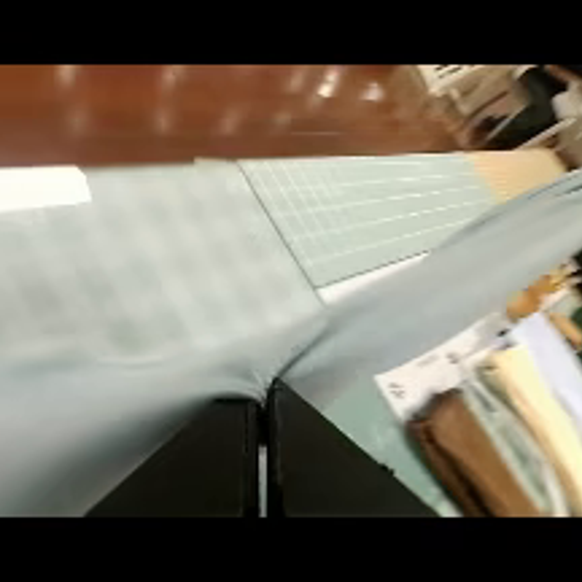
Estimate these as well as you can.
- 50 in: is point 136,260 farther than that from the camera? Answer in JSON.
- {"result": false}
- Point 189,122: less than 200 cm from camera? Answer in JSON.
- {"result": true}
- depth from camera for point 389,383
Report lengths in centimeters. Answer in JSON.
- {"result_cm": 104.2}
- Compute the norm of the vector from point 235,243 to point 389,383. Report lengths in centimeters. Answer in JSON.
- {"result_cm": 33.6}
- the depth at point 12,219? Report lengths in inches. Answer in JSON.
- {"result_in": 27.7}
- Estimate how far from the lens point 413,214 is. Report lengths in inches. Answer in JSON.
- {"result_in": 56.6}
